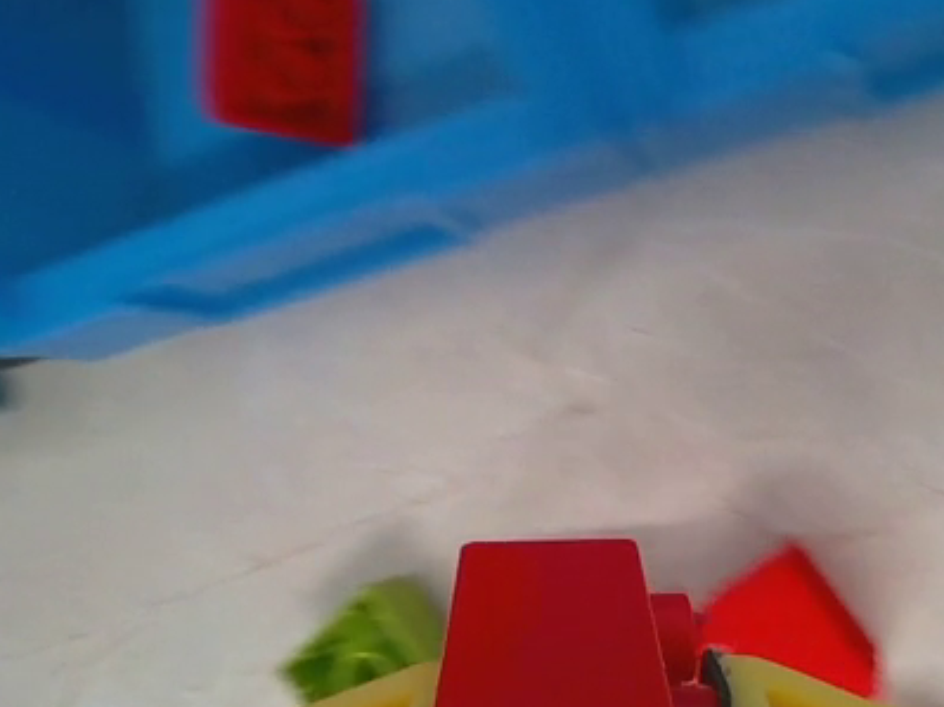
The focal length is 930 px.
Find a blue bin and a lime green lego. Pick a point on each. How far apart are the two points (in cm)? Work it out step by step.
Blue bin: at (630, 5), depth ≈ 14.4 cm
Lime green lego: at (393, 630), depth ≈ 20.8 cm
Difference across the image ≈ 12.5 cm
Depth difference = 20.8 - 14.4 = 6.4 cm
Total distance = √(difference across the image² + depth difference²) = √(12.5² + 6.4²) = 14.0 cm
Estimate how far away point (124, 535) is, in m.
0.260
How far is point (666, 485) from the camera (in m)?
0.213
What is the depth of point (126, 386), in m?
0.263
